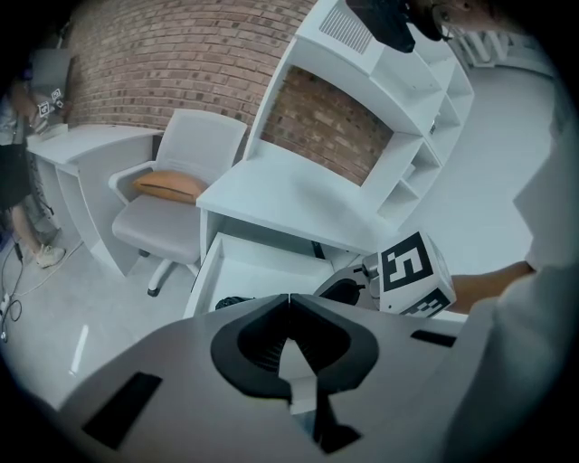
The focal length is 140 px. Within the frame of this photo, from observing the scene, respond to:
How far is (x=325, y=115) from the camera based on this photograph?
2.033ft

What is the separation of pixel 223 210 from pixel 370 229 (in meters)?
0.479

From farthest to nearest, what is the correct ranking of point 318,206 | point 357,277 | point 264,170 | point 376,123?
point 376,123 > point 264,170 > point 318,206 > point 357,277

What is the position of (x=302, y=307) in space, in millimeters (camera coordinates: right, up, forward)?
(9, -51, 81)

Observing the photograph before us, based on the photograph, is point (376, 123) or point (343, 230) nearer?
point (343, 230)

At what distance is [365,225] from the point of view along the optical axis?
0.467m

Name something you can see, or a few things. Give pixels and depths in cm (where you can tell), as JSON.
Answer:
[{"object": "orange cushion", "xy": [166, 188], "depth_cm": 50.4}, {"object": "drawer", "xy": [263, 267], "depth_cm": 39.2}, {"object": "shelf hutch", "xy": [398, 99]}, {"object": "umbrella", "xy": [232, 301]}]

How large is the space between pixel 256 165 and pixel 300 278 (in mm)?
424

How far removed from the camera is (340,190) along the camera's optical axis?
0.740m

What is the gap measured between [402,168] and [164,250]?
1.129m

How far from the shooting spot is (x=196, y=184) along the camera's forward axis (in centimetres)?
56.3

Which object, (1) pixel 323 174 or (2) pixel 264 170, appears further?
(1) pixel 323 174

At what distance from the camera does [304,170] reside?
701mm

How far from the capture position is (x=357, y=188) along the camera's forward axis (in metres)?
0.817

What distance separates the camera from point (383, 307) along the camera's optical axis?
0.103 m

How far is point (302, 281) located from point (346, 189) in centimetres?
62.5

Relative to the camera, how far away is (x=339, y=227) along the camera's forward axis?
34.6 centimetres

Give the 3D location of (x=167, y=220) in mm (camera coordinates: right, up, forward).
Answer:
(-519, 38, 477)
